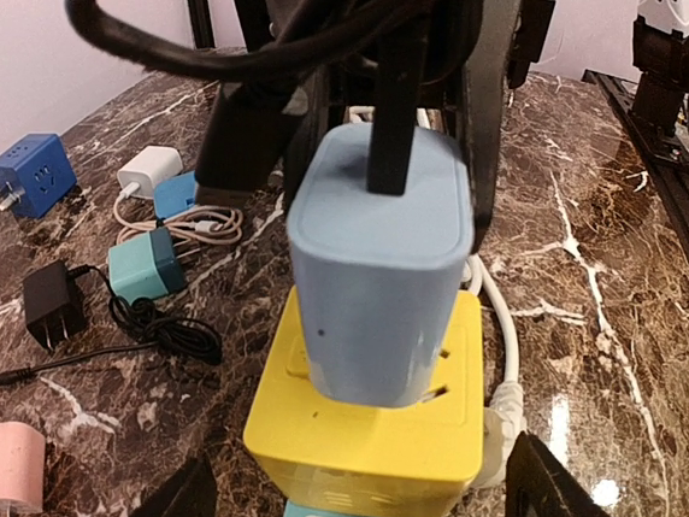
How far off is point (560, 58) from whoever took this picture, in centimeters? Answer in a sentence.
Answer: Measured from the camera, point (560, 58) is 58.6 cm away.
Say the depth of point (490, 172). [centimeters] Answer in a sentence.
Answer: Point (490, 172) has a depth from the camera of 7.4 cm.
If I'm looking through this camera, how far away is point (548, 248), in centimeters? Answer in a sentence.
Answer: From where the picture was taken, point (548, 248) is about 26.6 cm away.
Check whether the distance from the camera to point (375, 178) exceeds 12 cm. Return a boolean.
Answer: False
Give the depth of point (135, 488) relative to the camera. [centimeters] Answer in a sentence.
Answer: Point (135, 488) is at a depth of 7.1 cm.
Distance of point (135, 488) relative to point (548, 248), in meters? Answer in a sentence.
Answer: Point (548, 248) and point (135, 488) are 0.276 m apart.
